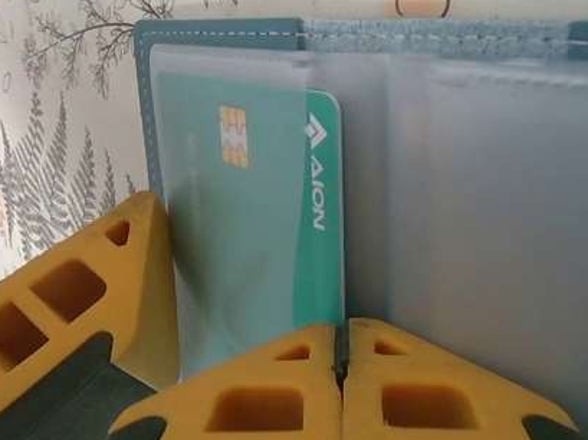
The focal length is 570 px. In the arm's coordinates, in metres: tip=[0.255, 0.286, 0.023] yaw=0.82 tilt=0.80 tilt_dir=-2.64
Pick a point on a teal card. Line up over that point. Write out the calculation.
Teal card: pixel (255, 219)
Where the gripper would land: (360, 341)
Offset right in the image ≈ -0.023 m
Offset up in the image ≈ 0.016 m
Image right, in the arm's axes = (cos(yaw), sin(yaw)) = (cos(0.82), sin(0.82)) = (0.682, 0.731)
Image up, in the arm's axes = (-sin(yaw), cos(yaw)) = (-0.731, 0.682)
Move = offset right × image right + offset up × image up = -0.023 × (0.682, 0.731) + 0.016 × (-0.731, 0.682) = (-0.027, -0.006) m
Goal = tip + move = (0.255, 0.286) + (-0.027, -0.006) = (0.228, 0.280) m
Distance to move = √((-0.027)² + (-0.006)²) = 0.028 m
Lined up before the move (within 0.02 m)? 0.028 ≥ 0.02, so no
